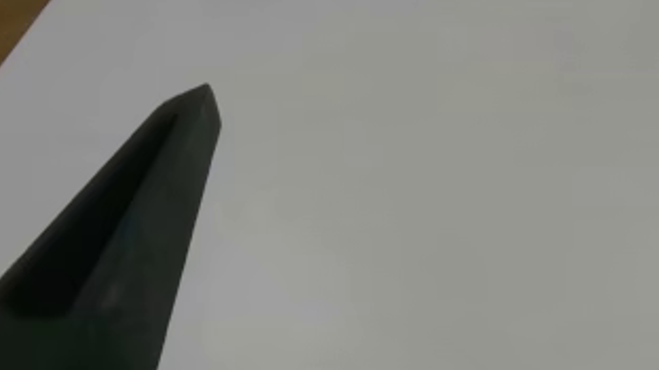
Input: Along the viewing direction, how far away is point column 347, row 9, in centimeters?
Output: 40.9
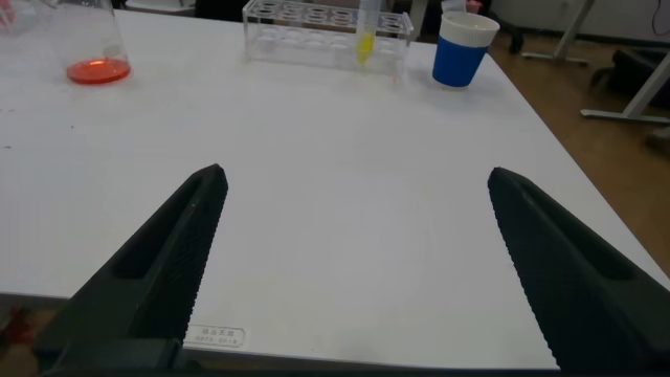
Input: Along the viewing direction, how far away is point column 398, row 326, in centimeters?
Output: 23.3
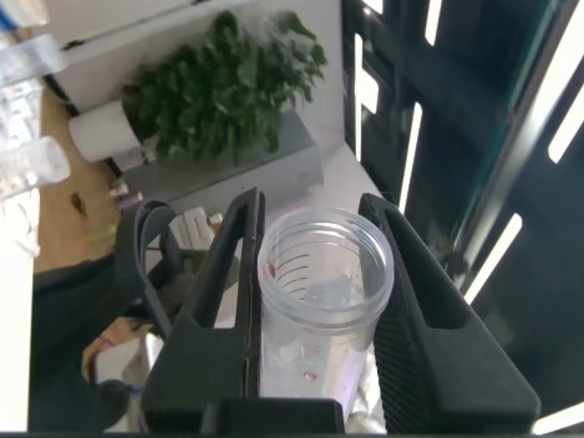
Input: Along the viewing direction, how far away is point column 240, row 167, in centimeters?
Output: 330.4
